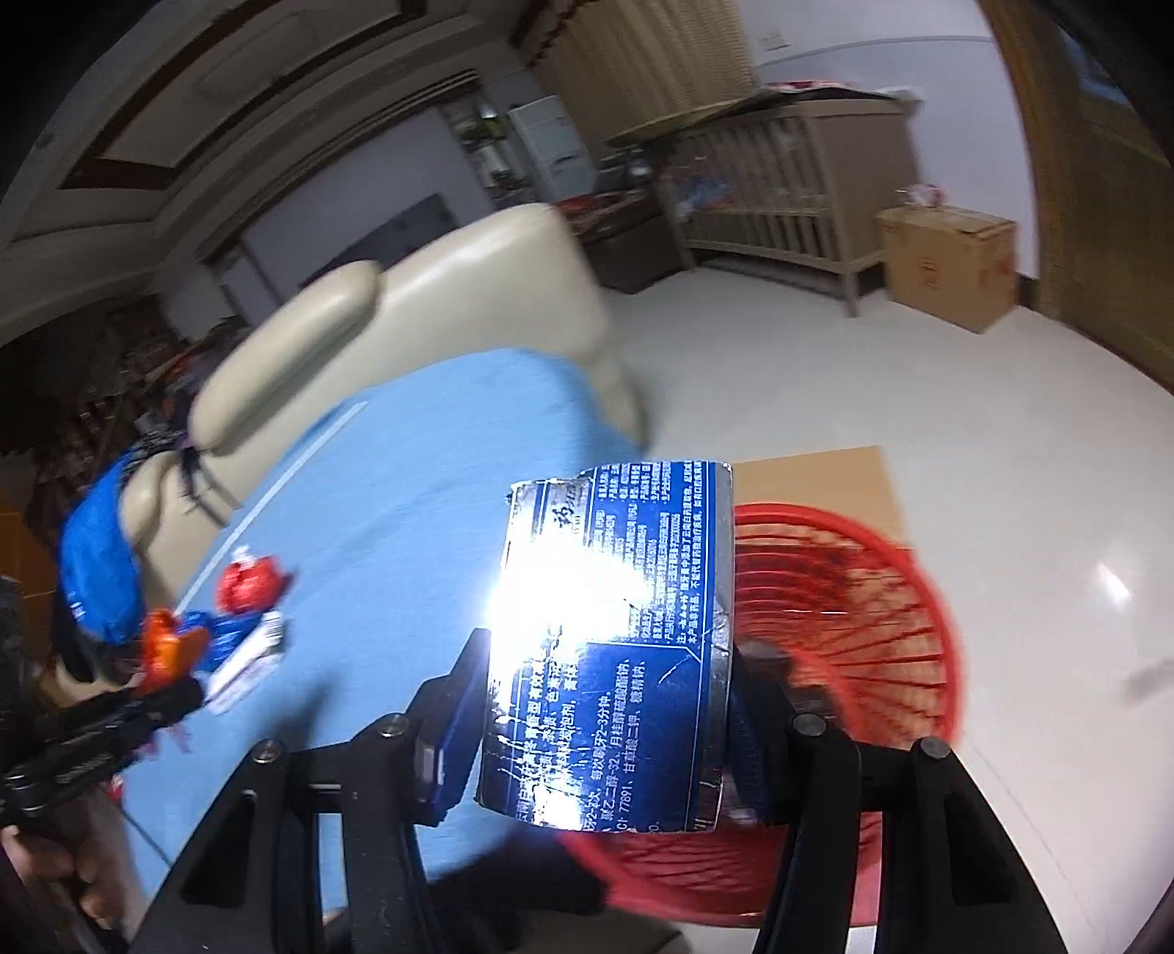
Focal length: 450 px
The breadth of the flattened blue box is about 5 centimeters.
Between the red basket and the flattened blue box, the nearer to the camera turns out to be the flattened blue box.
